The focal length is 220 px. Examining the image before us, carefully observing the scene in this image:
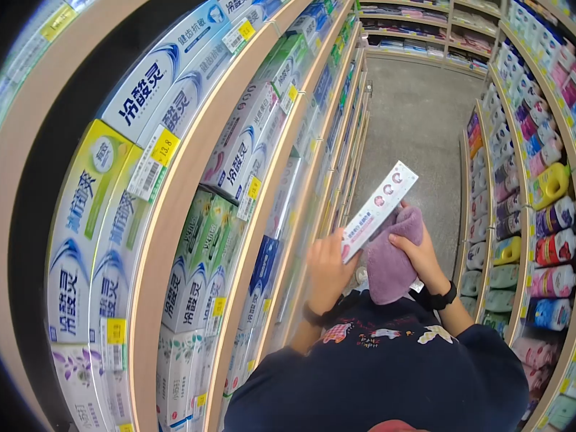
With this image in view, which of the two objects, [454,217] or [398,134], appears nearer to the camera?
[454,217]

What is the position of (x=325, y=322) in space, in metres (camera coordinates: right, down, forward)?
(0.067, 0.196, 0.371)

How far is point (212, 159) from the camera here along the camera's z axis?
34.0 centimetres

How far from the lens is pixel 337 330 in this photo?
0.29 m

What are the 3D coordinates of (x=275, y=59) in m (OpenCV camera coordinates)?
(-0.035, -0.345, 0.398)

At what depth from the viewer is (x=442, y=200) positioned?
135.2 cm

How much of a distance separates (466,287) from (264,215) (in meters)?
1.30

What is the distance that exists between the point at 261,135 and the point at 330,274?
0.913 feet

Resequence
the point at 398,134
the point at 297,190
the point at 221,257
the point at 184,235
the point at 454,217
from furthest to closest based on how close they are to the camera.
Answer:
1. the point at 398,134
2. the point at 454,217
3. the point at 297,190
4. the point at 221,257
5. the point at 184,235

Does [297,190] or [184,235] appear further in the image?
[297,190]

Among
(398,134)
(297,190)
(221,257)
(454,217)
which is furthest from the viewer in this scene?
(398,134)

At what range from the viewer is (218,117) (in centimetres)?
26.0

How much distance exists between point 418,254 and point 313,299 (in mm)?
198

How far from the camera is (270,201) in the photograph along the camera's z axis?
434 mm

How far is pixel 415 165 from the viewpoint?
139.9 cm

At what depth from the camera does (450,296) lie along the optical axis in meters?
0.29

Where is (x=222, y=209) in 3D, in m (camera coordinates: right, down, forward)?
(-0.102, -0.010, 0.332)

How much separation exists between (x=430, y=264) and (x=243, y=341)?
441 mm

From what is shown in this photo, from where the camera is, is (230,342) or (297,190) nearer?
(230,342)

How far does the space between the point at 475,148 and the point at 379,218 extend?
146.5 cm

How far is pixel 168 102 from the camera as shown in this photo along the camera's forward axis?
202 mm

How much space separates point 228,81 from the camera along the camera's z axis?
255 millimetres

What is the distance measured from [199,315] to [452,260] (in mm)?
1613
